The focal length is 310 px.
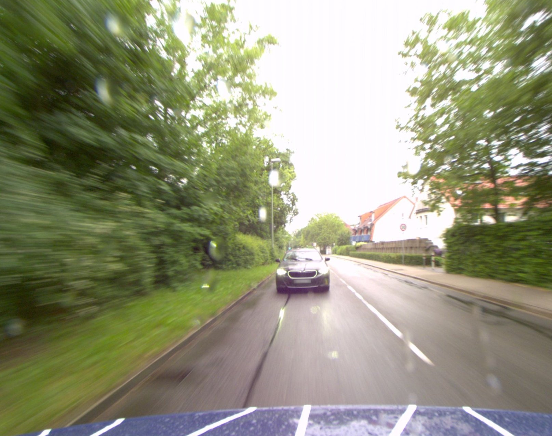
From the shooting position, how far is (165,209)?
35.7ft

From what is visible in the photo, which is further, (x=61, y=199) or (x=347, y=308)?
(x=347, y=308)

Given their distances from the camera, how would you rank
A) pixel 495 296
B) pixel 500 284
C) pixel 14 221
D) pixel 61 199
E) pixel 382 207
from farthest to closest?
pixel 382 207 → pixel 500 284 → pixel 495 296 → pixel 61 199 → pixel 14 221

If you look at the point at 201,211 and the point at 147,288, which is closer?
the point at 147,288

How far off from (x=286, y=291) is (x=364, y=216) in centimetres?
6085

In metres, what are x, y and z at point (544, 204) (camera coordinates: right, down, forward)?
(12.39, -0.67, 13.19)

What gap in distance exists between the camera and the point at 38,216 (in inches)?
181

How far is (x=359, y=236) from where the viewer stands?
62.4m

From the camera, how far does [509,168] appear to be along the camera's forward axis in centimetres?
1380

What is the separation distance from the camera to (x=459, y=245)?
13.9 meters

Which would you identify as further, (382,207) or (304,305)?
(382,207)

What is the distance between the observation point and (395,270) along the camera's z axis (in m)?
19.5

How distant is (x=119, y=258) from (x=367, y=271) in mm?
16489

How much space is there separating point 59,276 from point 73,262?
88 cm

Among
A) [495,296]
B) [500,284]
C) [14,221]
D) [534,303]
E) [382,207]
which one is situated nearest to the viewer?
[14,221]

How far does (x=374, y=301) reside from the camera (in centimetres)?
884

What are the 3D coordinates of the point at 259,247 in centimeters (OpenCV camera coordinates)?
(-99, 207, 2167)

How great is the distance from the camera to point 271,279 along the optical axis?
15.8 m

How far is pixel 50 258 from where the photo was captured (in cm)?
440

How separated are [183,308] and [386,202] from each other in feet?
215

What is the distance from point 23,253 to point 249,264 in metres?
14.7

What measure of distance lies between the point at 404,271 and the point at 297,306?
40.2 ft

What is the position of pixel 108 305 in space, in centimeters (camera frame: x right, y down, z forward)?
(-285, 153, 560)
